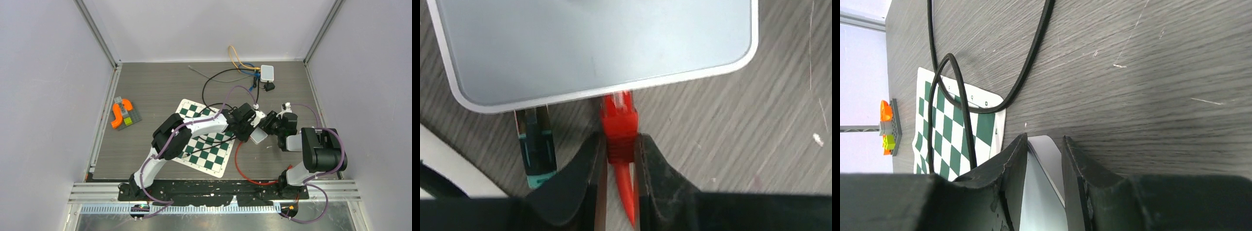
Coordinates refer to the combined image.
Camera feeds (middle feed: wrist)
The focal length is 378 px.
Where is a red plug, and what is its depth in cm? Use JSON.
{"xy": [618, 119], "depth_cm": 13.8}
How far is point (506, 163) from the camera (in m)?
0.150
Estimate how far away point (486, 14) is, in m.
0.116
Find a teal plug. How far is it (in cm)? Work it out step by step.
Position in the image: (536, 142)
Edges: (521, 151), (553, 144)
Span in pixels = √((553 - 521)² + (151 - 144)²) = 33 px
Actual span ≈ 1.2 cm
Distance = focal length × actual span / span in pixels = 378 × 1.2 / 33 = 13.7 cm
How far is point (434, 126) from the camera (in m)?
0.140
